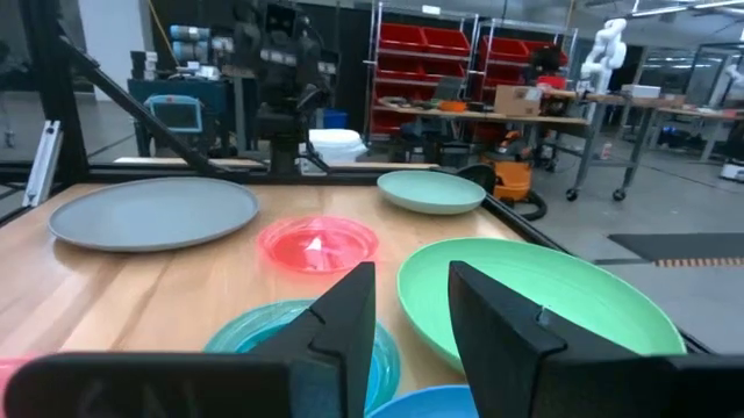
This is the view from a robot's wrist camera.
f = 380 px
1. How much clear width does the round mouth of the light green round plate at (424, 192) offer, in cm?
18
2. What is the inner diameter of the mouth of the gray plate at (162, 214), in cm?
24
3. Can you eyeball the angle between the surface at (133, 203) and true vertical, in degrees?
85
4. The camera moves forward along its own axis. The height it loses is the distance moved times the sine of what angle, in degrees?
21
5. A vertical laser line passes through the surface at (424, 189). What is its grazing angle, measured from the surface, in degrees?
80
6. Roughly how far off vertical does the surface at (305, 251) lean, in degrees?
89
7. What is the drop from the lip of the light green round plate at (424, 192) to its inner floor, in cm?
2
